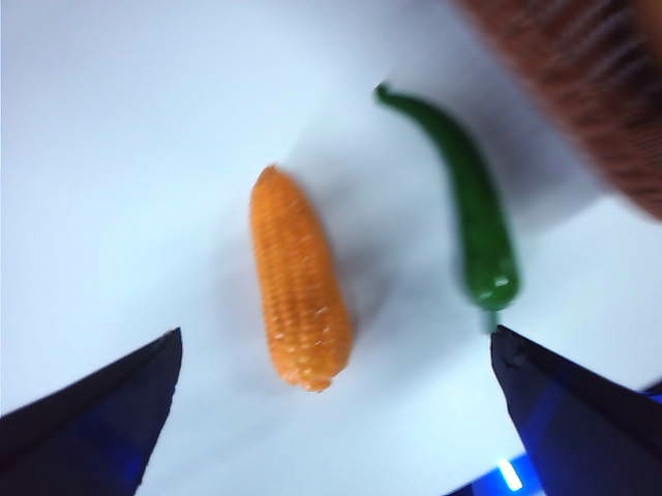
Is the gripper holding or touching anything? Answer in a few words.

No, it looks empty

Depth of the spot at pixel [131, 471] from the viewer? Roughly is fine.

74 mm

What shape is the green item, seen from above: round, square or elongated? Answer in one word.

Elongated

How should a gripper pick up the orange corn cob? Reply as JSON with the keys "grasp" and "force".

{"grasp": "close the fingers across the middle of the cob, from its two long sides", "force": "gentle but firm"}

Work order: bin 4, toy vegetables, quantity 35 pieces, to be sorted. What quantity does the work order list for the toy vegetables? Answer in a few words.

35 pieces

